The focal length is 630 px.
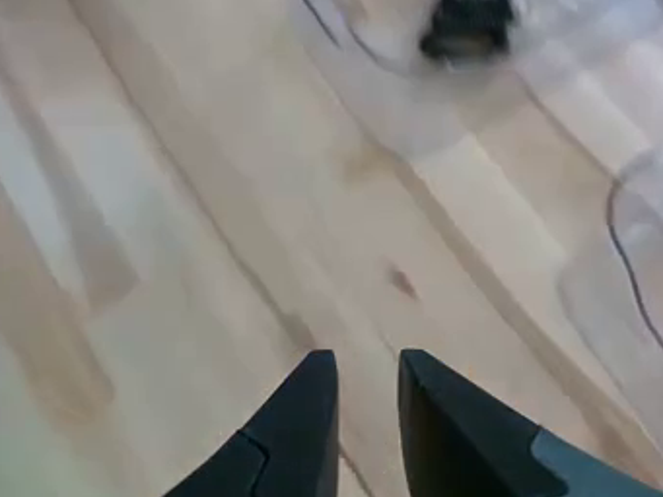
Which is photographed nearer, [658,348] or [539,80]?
[658,348]

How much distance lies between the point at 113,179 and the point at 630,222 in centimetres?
31.9

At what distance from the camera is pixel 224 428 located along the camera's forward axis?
348mm

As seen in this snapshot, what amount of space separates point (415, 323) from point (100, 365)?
184 mm

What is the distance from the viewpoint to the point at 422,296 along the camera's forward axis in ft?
1.214

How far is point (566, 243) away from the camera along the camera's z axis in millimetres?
378

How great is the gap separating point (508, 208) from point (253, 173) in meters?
0.158

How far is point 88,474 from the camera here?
341 millimetres

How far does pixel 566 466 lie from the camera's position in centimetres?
6.5

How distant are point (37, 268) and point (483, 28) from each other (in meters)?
0.316

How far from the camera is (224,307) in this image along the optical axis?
1.218ft

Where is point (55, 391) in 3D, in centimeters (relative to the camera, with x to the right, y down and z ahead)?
(-15.9, 8.3, 35.7)

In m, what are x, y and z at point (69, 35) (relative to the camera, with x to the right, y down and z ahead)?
(-0.182, -0.147, 0.438)

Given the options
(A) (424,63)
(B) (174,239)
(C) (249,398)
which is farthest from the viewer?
(A) (424,63)

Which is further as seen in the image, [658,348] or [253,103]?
[253,103]

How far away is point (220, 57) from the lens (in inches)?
16.87

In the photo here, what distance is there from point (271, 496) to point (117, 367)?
326 mm

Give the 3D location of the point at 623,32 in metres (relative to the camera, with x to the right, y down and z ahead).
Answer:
(0.192, -0.142, 0.424)

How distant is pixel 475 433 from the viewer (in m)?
0.073

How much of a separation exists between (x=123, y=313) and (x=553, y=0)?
0.347 meters

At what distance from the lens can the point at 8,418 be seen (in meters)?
0.352

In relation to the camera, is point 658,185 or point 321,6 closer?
point 658,185

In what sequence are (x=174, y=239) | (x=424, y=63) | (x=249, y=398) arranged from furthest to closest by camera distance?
1. (x=424, y=63)
2. (x=174, y=239)
3. (x=249, y=398)
